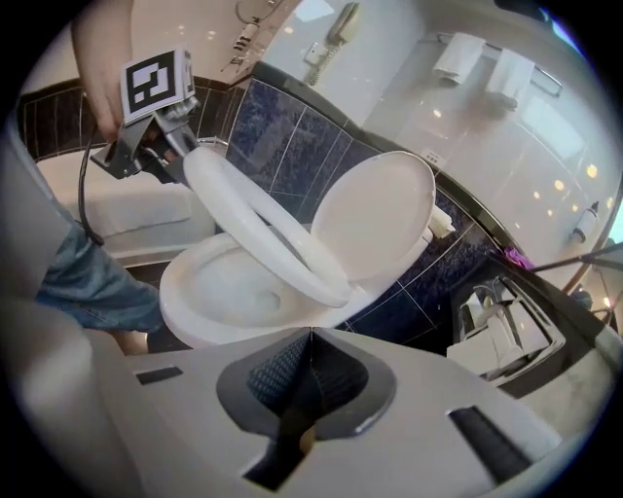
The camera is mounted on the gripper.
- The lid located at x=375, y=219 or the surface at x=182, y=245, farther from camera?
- The surface at x=182, y=245 is farther.
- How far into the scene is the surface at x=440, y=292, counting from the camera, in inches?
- 18.9in from the camera.
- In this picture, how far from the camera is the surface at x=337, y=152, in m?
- Estimated at 0.682m.
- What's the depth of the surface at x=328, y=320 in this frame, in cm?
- Roughly 35.8cm.
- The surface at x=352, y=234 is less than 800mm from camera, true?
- yes
